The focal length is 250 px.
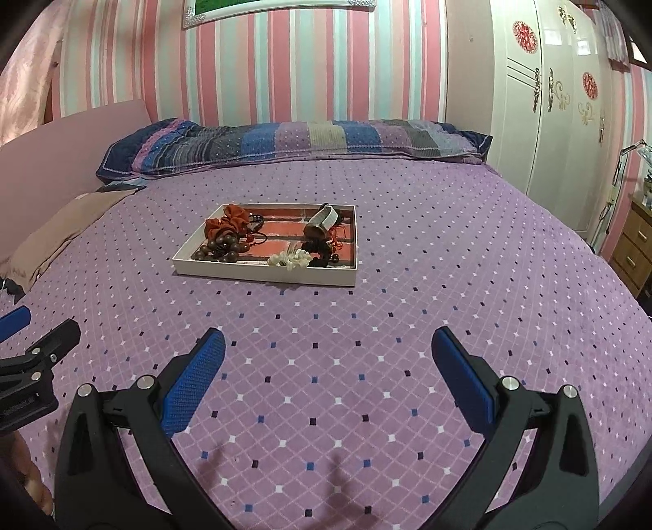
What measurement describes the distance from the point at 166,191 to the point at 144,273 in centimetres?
55.3

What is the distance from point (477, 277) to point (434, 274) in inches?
3.44

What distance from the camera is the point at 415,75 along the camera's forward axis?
1.333 metres

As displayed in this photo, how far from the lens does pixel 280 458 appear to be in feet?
0.593

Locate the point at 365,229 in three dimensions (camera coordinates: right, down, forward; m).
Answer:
(0.087, -0.066, 0.543)

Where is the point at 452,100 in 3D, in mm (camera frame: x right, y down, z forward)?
(892, -1117, 1346)

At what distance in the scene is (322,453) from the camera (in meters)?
0.187

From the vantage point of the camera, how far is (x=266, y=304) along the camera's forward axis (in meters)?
0.361

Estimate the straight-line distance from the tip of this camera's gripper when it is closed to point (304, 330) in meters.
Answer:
0.202

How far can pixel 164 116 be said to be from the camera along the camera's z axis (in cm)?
141.1

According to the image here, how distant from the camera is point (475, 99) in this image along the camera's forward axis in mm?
1069

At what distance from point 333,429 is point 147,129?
184.1cm

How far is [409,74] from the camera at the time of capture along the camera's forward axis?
1.332 meters

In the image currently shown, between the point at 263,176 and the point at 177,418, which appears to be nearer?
the point at 177,418

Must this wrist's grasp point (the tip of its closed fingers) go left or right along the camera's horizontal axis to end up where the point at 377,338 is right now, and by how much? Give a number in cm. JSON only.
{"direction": "right", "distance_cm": 6.6}

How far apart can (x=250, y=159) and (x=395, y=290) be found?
95.1 centimetres

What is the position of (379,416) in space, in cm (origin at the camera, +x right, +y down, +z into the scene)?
(5.6, 16.1, 21.8)

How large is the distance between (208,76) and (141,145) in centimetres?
70.8

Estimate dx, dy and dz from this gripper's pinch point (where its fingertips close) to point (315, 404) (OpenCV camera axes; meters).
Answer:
(-0.012, 0.115, 0.104)

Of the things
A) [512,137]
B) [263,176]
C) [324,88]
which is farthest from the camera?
[324,88]

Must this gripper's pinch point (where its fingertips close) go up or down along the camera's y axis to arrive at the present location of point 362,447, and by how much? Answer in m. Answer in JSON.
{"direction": "down", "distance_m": 0.144}

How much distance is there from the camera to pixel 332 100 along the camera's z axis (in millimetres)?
1463

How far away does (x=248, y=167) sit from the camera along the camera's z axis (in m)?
1.026

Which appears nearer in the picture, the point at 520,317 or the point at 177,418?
the point at 177,418

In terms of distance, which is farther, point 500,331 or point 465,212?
point 465,212

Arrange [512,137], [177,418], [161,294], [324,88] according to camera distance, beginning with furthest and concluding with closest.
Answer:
[324,88]
[512,137]
[161,294]
[177,418]

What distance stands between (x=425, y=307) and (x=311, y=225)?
25.5 centimetres
